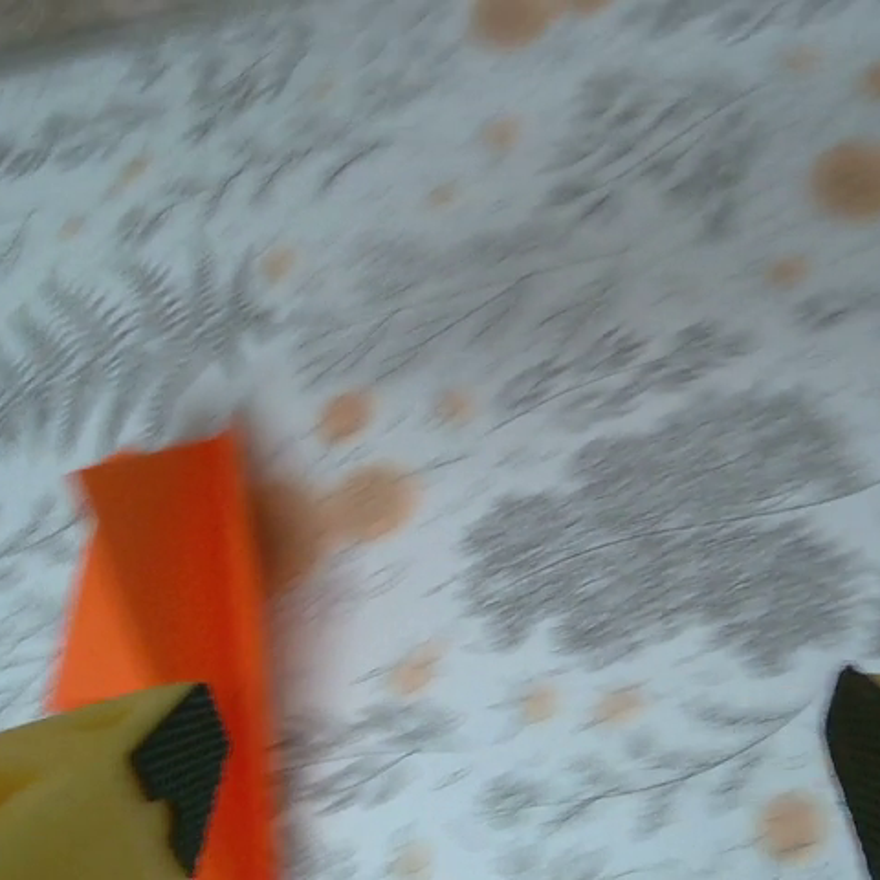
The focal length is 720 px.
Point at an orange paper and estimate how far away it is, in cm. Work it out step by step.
Location: (167, 613)
Edges: (59, 664), (266, 654)
Size in pixels = sqrt((266 - 59)**2 + (664 - 654)**2) = 207 px
True size ~ 7.7 cm
Distance = focal length * true size / size in pixels = 720 * 7.7 / 207 = 26.8 cm
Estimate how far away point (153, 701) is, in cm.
8.2
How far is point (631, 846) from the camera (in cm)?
24.1
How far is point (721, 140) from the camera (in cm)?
31.5
